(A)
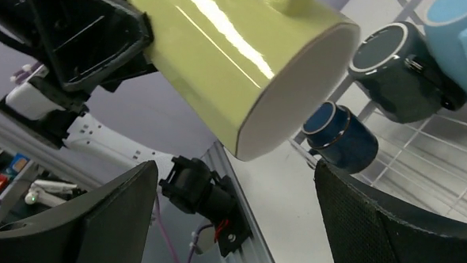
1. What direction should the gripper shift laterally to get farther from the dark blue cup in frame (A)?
left
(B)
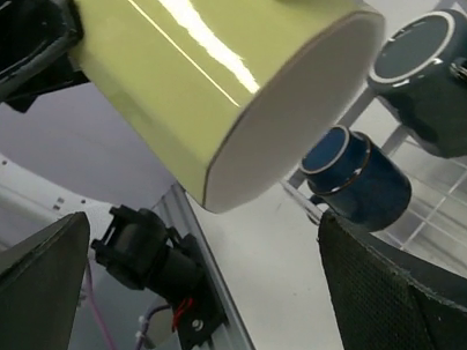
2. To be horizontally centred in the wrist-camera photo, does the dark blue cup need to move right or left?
left
